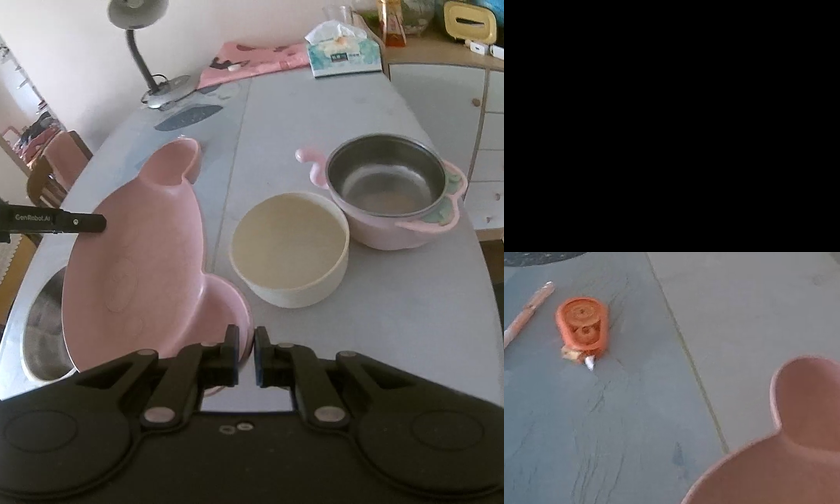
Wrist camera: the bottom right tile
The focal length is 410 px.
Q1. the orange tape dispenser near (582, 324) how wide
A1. Around 4.7 centimetres.

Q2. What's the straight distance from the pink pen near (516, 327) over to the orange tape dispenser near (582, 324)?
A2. Around 6.6 centimetres.

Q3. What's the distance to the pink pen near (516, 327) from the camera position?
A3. Around 36.5 centimetres.

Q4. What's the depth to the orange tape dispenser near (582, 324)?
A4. Around 37.1 centimetres.

